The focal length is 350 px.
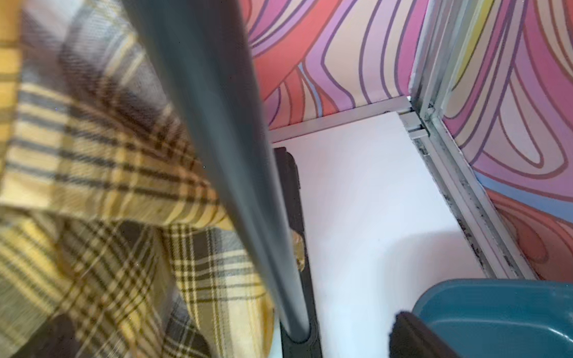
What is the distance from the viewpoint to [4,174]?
4.16 inches

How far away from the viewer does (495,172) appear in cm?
44.4

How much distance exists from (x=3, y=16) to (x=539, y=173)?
434 mm

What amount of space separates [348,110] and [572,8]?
267 millimetres

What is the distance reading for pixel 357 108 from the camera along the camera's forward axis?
1.692 feet

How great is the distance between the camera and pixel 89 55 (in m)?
0.129

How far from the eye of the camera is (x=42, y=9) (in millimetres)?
111

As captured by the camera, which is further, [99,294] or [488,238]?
[488,238]

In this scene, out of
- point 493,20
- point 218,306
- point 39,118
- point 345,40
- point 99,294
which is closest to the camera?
point 39,118

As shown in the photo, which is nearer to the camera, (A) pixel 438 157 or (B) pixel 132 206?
(B) pixel 132 206

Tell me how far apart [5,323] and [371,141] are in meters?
0.416

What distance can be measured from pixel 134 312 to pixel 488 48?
16.27 inches

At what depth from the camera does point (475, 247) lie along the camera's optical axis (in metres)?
0.424

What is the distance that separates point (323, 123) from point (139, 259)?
33.5 centimetres

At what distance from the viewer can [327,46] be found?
42.5cm

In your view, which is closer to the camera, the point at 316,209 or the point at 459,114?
the point at 316,209

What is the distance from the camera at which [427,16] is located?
1.371ft

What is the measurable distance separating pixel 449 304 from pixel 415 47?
283 mm

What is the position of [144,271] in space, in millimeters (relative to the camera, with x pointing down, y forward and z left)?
(63, 250, 106)

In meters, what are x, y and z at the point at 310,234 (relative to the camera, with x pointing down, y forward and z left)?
(0.059, 0.424, -0.024)

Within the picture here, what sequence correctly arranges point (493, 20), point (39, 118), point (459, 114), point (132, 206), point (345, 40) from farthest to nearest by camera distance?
point (459, 114) > point (345, 40) > point (493, 20) > point (132, 206) > point (39, 118)

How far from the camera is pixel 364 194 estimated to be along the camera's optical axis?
17.35 inches

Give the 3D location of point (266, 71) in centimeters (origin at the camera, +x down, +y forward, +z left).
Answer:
(-13.0, 43.5, 2.8)
